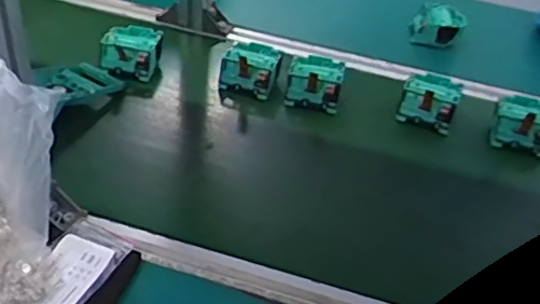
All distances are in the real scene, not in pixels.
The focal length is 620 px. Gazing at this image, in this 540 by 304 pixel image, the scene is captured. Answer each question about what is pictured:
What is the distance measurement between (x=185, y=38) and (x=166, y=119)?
19.5cm

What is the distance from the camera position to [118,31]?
2.842ft

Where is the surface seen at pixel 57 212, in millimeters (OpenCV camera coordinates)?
(-218, 63, 643)

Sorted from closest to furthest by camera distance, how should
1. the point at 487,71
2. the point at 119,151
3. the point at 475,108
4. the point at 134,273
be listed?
the point at 134,273, the point at 119,151, the point at 475,108, the point at 487,71

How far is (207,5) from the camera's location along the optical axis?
0.933 m

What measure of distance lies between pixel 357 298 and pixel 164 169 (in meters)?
0.308

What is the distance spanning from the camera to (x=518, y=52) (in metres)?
1.012

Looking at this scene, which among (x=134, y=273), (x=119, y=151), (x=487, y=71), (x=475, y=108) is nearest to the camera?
(x=134, y=273)

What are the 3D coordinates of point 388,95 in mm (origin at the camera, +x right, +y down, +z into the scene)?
(162, -77, 853)

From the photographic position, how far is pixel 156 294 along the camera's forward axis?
0.572 metres

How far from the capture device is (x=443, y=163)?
0.775m

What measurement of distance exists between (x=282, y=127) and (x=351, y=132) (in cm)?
8.9

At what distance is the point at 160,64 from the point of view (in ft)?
2.889

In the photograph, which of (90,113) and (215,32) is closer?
(90,113)

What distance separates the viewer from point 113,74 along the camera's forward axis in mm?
844

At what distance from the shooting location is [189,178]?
2.580 ft

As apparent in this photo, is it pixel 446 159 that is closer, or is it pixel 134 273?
pixel 134 273

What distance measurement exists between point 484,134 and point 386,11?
331 millimetres

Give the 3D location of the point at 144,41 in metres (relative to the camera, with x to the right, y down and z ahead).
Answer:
(-0.171, -0.151, 0.855)

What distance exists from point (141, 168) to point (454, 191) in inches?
15.27

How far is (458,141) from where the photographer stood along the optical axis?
808mm

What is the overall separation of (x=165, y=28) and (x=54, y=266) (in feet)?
1.519
